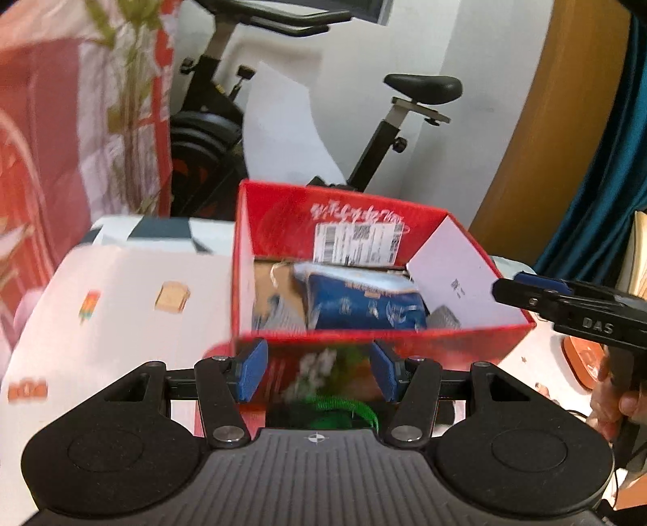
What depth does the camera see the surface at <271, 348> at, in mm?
196 mm

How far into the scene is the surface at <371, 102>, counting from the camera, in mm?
1031 mm

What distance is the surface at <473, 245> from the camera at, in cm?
37 cm

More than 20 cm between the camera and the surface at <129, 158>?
yes

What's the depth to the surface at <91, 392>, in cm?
23 cm

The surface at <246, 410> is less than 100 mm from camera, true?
no

